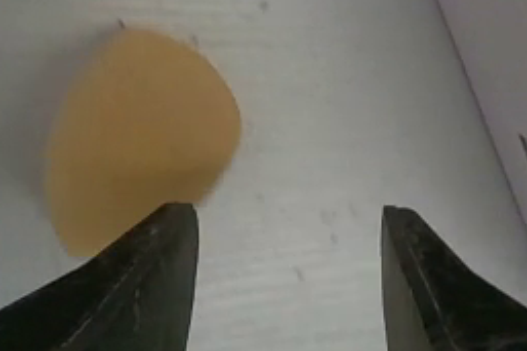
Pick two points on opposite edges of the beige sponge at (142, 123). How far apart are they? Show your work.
Real size ≈ 4.6 cm
Opposite edges: (46, 173), (223, 82)
Size in the image = √((223 − 46)² + (173 − 82)²) = 199 px
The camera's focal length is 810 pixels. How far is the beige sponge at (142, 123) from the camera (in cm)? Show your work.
Depth = focal length × real size / size in the image = 810 × 4.6 / 199 = 18.7 cm
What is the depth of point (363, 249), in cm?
23.3
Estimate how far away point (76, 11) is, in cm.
19.7
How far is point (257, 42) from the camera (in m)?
0.213
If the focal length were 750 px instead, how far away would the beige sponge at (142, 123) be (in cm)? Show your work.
Depth = focal length × real size / size in the image = 750 × 4.6 / 199 = 17.3 cm
